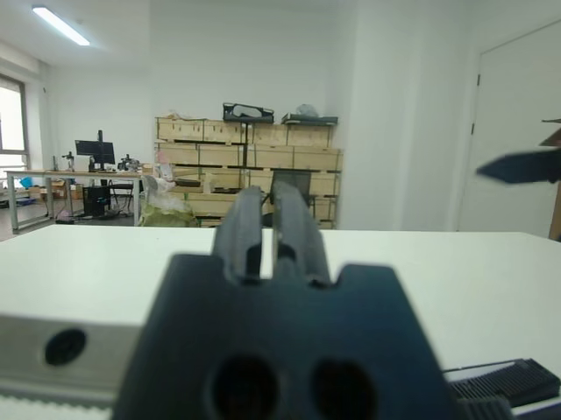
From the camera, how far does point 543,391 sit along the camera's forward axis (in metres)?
0.19

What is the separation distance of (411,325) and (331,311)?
16 mm

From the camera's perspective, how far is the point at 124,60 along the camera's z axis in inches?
157.05

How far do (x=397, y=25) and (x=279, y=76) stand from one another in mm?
1187

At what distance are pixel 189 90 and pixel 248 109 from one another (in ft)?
2.28

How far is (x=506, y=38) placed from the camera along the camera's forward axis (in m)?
1.89

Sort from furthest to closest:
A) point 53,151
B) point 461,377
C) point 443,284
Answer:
point 53,151 > point 443,284 > point 461,377

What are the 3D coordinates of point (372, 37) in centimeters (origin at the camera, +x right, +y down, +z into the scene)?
(95.8, -155.1, 228.7)

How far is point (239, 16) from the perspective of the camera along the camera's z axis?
8.924ft

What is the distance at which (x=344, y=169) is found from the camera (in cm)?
254.8

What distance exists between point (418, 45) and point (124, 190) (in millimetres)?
4292

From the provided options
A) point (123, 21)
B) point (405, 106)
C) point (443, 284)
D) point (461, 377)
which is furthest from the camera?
point (123, 21)

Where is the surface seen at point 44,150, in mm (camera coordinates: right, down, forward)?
(-3646, -1013, 4226)

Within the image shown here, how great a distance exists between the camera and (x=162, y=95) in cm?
279.1

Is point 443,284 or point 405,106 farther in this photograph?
point 405,106

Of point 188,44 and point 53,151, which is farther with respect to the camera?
point 53,151

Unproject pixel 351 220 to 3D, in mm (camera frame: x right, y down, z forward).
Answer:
(855, 96, 2572)

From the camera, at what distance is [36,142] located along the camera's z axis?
4202 millimetres

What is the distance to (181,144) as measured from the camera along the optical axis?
8.857ft

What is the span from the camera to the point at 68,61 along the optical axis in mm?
4089

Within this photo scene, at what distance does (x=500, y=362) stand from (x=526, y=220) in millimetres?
2243

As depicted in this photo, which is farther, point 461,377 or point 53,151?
point 53,151

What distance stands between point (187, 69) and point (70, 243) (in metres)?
2.75
